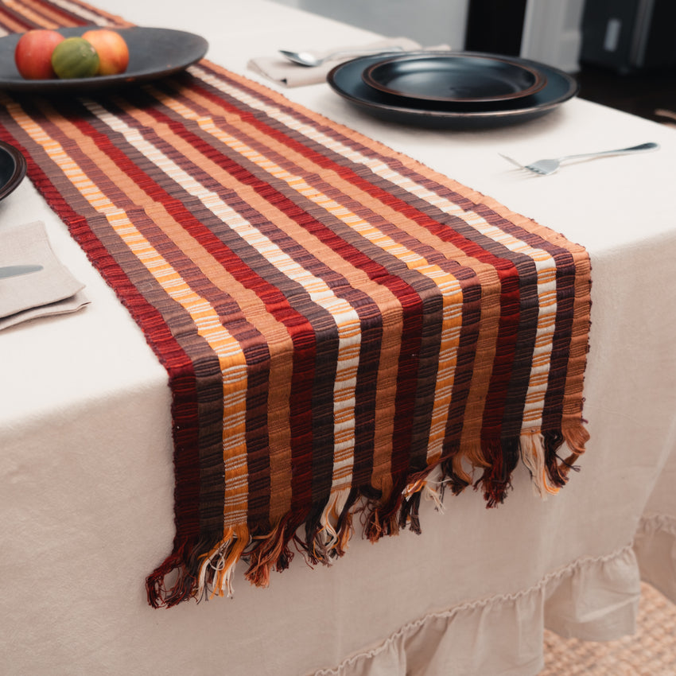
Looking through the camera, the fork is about 1.13m away.
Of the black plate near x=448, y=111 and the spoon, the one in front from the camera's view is the black plate.
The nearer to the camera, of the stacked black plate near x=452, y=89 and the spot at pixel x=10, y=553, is the spot at pixel x=10, y=553.
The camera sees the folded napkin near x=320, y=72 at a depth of 1.39m.
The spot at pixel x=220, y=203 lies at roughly 1.06m from the camera.
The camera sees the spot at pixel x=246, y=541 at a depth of 0.95m.
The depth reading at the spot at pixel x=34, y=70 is 1.29m.
